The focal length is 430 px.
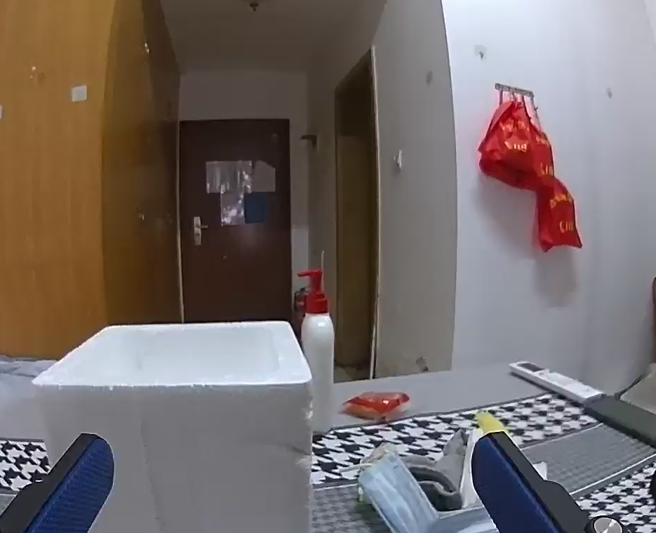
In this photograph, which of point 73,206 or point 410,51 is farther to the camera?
point 410,51

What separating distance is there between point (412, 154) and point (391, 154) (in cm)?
25.3

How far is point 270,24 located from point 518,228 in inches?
95.50

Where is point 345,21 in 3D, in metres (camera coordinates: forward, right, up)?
(2.731, 0.156, 1.750)

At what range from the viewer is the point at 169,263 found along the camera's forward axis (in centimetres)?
322.6

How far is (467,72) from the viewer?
152.0 centimetres

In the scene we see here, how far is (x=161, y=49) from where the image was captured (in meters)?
2.489

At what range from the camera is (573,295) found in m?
1.717

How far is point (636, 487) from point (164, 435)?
45.9 centimetres

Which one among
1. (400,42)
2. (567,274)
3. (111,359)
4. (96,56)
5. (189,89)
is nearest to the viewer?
(111,359)

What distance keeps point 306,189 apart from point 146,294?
7.362 feet

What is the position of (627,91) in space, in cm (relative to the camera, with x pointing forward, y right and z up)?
(176.7, 161.1, 97.0)

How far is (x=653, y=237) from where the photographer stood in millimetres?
1867

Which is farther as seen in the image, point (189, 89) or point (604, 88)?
point (189, 89)

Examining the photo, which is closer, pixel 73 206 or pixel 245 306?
pixel 73 206

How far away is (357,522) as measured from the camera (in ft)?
1.082

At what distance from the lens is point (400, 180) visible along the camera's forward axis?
6.738 ft

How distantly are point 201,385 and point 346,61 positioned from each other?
2952 mm

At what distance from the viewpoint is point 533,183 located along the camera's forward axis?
1.527m

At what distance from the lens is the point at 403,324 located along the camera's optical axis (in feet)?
6.729

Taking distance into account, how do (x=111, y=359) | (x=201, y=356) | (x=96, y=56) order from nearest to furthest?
1. (x=111, y=359)
2. (x=201, y=356)
3. (x=96, y=56)

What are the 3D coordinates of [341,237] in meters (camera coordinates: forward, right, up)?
(3.051, 0.095, 0.208)

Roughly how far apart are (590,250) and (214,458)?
1978mm
